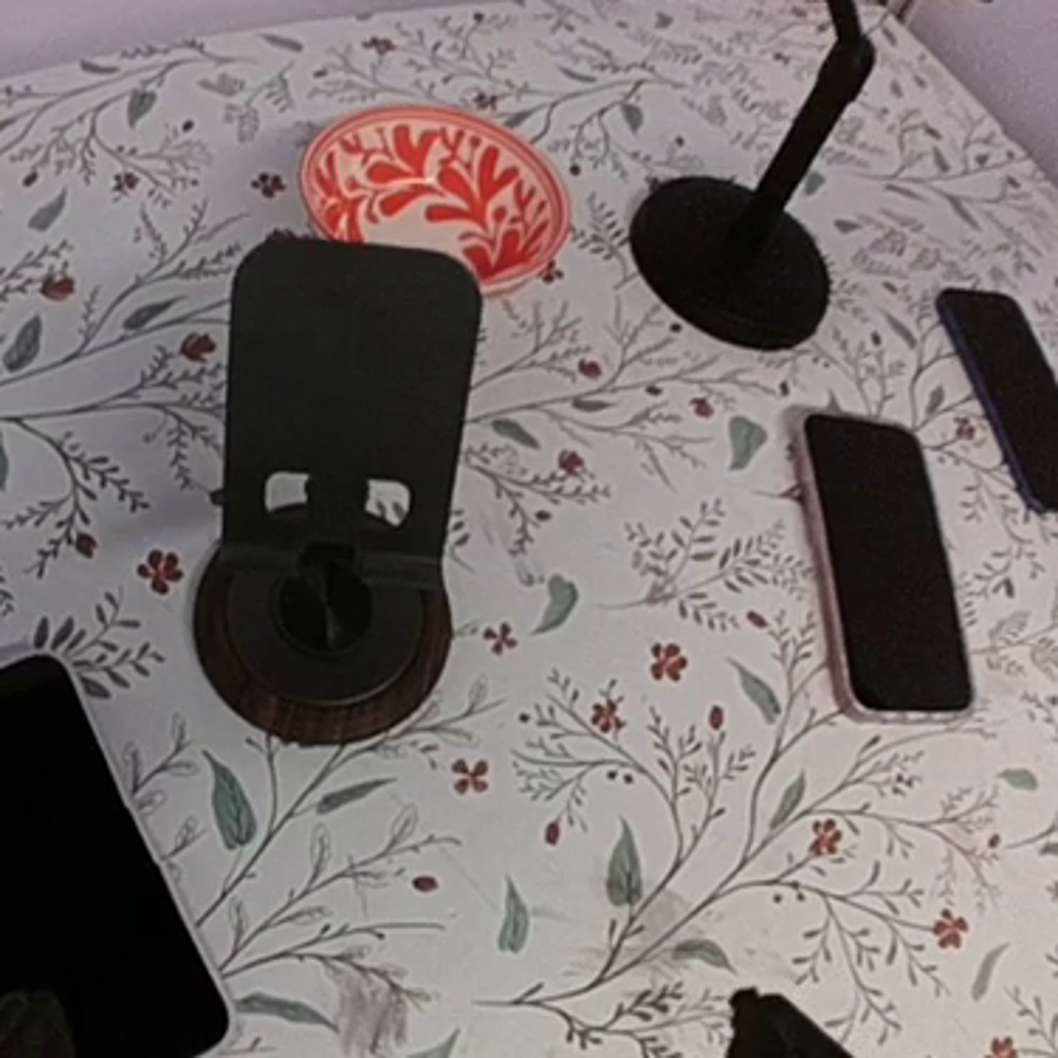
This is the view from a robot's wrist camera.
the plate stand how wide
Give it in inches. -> The true width of the plate stand is 2.7 inches.
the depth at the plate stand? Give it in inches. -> Seen from the camera, the plate stand lies at a depth of 10.6 inches.
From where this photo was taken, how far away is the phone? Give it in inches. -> From the lens, the phone is about 11.3 inches away.
